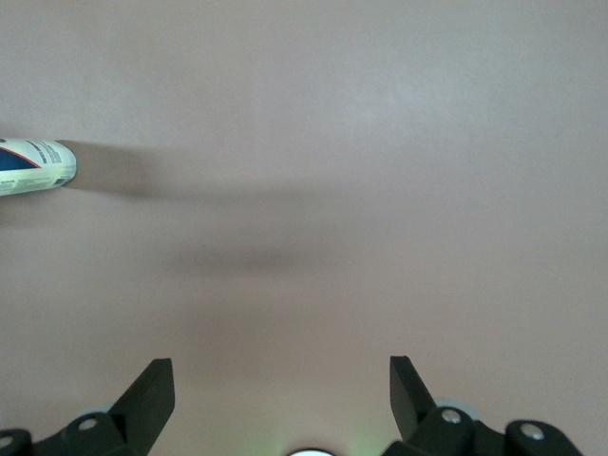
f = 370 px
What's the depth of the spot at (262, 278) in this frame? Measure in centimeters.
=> 60.2 cm.
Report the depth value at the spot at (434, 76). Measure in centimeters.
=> Roughly 50.9 cm from the viewpoint.
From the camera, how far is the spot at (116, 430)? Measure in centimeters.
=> About 10.2 cm from the camera.
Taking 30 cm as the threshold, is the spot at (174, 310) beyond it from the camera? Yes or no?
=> yes
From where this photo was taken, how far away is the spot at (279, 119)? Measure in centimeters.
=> Its depth is about 53.9 cm.
